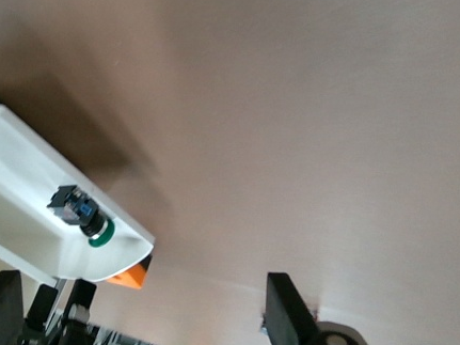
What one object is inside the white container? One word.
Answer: Device
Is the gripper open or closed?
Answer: It looks open.
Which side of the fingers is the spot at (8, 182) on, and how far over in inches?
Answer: left: 7.8 inches
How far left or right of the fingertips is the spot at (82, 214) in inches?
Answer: left: 3.4 inches
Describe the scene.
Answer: A plain, pale brownish surface fills most of the view. At the left is a white tray-like container holding a small black device with a green ring, with something orange beside it. Dark gripper parts show along the bottom edge.
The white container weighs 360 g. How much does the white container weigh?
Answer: The white container weighs 360 g.
